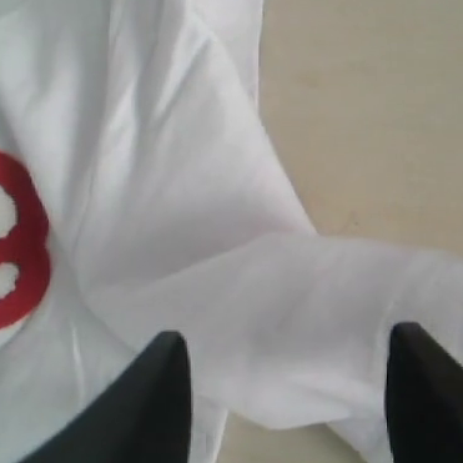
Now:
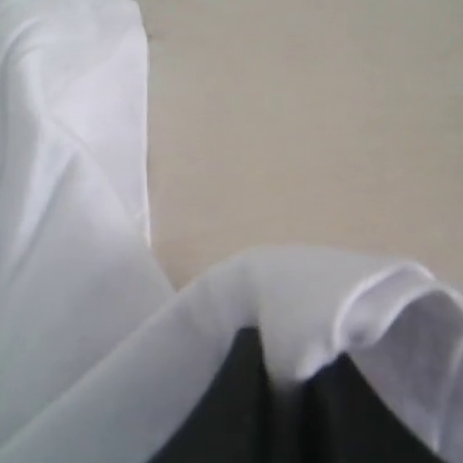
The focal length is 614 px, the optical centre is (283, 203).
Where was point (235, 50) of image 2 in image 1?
out of view
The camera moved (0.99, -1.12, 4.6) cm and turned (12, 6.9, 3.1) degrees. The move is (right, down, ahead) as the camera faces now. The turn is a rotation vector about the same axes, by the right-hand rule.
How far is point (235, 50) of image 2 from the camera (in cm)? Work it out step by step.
Same point in image 1: out of view, so can't triangulate
Estimated depth ≈ 18.1 cm
